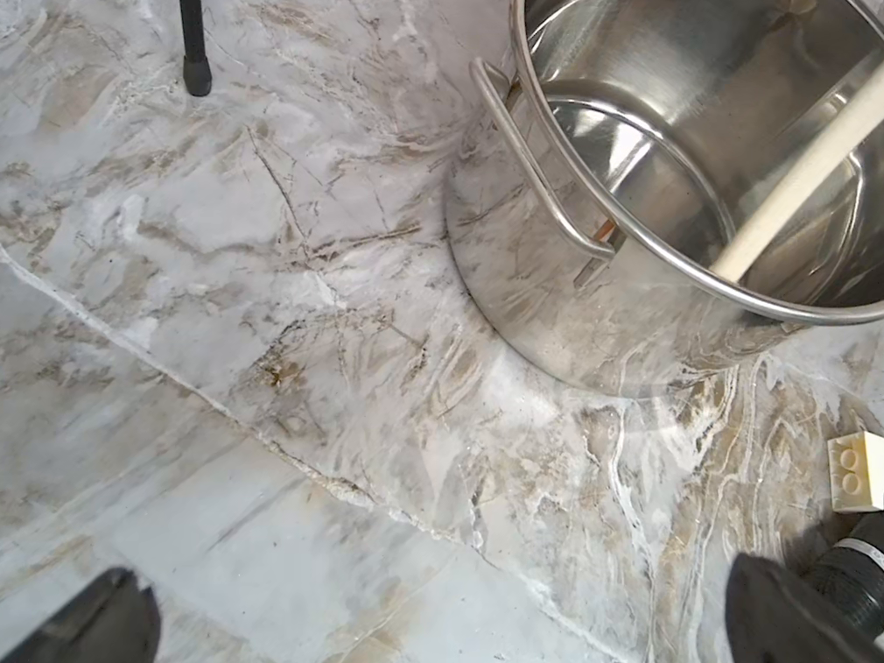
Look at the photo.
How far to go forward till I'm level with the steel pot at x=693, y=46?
Approximately 39.8cm.
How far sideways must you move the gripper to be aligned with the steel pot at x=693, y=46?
Estimate: 18.9cm right.
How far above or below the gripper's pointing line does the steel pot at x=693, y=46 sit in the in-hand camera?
Target offset 2.3cm up.
